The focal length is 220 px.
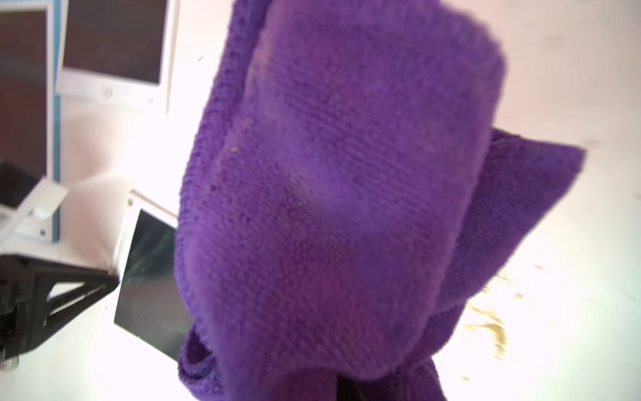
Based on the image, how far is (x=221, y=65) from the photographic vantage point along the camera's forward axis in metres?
0.060

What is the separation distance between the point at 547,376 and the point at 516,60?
235 millimetres

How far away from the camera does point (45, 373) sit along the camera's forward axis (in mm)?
303

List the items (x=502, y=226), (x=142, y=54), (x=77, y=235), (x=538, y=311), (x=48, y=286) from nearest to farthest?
(x=502, y=226) < (x=538, y=311) < (x=48, y=286) < (x=142, y=54) < (x=77, y=235)

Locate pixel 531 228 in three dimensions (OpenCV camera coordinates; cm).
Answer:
(6.3, 0.7, 6.3)

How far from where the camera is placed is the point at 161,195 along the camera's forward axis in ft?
0.809

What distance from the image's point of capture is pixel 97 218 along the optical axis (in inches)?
10.54

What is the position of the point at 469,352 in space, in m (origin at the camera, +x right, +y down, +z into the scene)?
(0.136, 0.121, 0.191)

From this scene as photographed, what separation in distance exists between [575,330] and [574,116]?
15.3 cm

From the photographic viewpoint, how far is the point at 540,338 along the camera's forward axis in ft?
0.591

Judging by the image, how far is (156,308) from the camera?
0.840ft

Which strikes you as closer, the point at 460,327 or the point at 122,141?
the point at 460,327

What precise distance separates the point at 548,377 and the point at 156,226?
0.385m

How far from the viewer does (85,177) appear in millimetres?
268

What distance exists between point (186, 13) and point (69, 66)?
0.537ft

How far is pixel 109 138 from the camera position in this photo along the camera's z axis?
0.257 m

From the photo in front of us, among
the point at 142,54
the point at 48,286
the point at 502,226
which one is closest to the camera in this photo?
the point at 502,226

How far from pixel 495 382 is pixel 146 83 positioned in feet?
1.399

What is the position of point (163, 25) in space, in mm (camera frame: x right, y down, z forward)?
(-154, -170, 234)

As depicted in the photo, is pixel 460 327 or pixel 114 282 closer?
pixel 460 327

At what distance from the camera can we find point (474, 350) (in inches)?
7.50

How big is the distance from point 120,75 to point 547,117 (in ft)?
1.329
